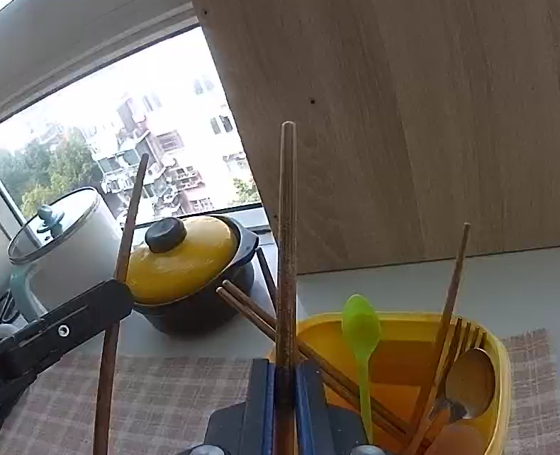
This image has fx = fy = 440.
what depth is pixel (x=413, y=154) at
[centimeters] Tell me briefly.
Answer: Along the camera's viewing axis, pixel (x=413, y=154) is 42.6 centimeters out.
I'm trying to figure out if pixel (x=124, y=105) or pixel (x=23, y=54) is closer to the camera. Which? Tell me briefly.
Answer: Checking pixel (x=124, y=105) against pixel (x=23, y=54), the one with less depth is pixel (x=23, y=54).
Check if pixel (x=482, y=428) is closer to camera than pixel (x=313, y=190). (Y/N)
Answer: Y
